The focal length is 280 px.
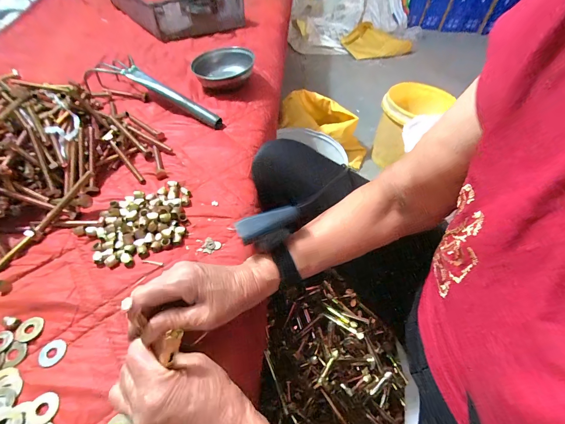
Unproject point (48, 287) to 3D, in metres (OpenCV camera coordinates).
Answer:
(-0.270, 0.088, 0.324)

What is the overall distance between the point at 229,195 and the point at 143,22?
0.658 m

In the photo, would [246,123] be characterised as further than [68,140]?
Yes

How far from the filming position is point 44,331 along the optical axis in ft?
0.976

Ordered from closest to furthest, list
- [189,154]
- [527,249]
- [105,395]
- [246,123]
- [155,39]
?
[527,249] → [105,395] → [189,154] → [246,123] → [155,39]

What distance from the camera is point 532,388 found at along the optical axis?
0.540ft

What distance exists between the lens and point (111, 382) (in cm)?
27.3

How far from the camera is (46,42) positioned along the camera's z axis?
100.9cm

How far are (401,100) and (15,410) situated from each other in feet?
4.138

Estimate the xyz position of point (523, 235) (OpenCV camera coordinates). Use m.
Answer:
(0.151, 0.015, 0.176)

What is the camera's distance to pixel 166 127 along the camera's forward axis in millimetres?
530

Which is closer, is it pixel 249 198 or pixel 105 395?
pixel 105 395

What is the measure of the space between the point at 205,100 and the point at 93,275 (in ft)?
1.318

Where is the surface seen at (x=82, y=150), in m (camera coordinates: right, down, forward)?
(-0.302, -0.092, 0.422)

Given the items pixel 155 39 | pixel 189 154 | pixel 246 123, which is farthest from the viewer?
pixel 155 39

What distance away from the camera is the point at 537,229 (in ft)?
0.549

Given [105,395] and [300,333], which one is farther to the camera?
[300,333]

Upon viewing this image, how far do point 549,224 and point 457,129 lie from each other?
113mm

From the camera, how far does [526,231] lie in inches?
6.87

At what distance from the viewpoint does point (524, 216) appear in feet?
0.581

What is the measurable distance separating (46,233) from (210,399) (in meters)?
0.319

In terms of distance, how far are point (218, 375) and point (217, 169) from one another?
30.9 cm

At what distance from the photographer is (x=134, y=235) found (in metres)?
0.367
